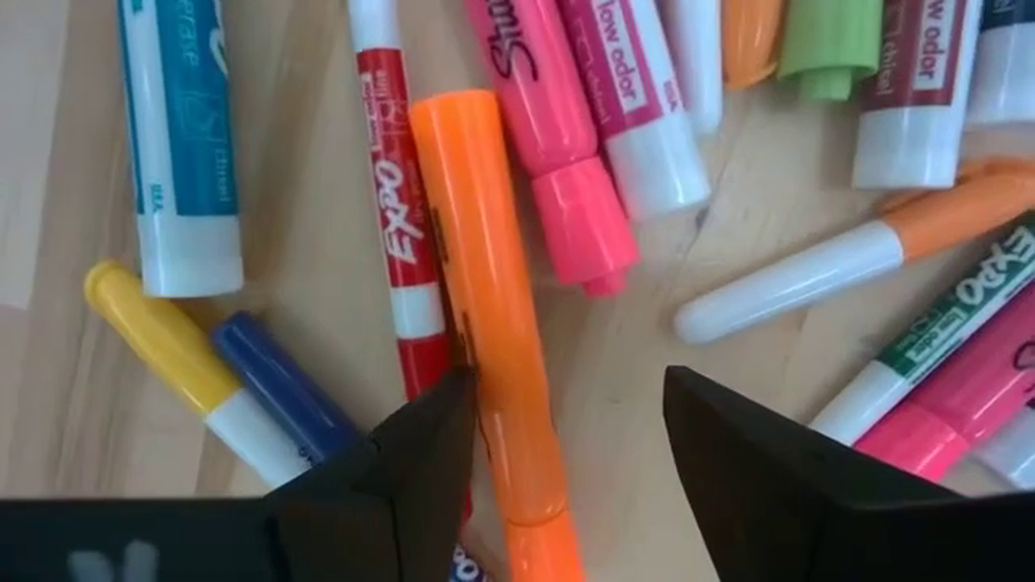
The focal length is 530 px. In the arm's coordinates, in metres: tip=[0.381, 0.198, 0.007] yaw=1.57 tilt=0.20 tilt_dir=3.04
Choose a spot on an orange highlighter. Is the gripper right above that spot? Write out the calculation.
Orange highlighter: at (487, 307)
Going straight down, the gripper lands at: (560, 362)
Gap right in the picture ≈ -0.017 m
Gap up in the picture ≈ 0.017 m
Picture right, in the arm's axes = (cos(yaw), sin(yaw)) = (cos(1.57), sin(1.57)) = (0.001, 1.000)
Picture up, in the arm's axes = (-sin(yaw), cos(yaw)) = (-1.000, 0.001)
Move = gap right × picture right + gap up × picture up = -0.017 × (0.001, 1.000) + 0.017 × (-1.000, 0.001) = (-0.017, -0.017) m
Target = tip + move = (0.381, 0.198) + (-0.017, -0.017) = (0.364, 0.181) m
Distance to move = √((-0.017)² + (-0.017)²) = 0.024 m
Lined up (within 0.02 m)? 0.024 ≥ 0.02, so no
